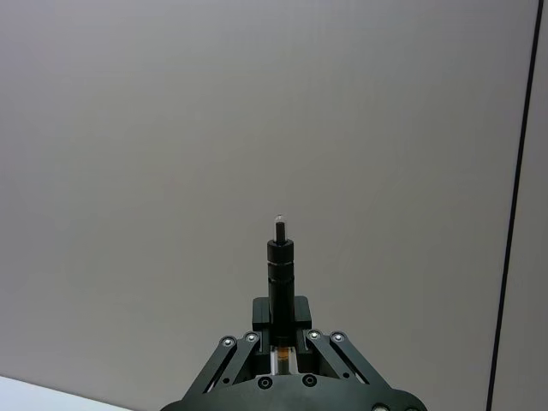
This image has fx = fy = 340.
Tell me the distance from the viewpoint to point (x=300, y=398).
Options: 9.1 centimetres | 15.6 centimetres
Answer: 9.1 centimetres
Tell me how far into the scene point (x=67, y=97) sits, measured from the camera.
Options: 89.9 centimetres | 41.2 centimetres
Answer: 41.2 centimetres
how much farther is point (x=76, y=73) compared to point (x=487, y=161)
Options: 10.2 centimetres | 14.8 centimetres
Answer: 10.2 centimetres
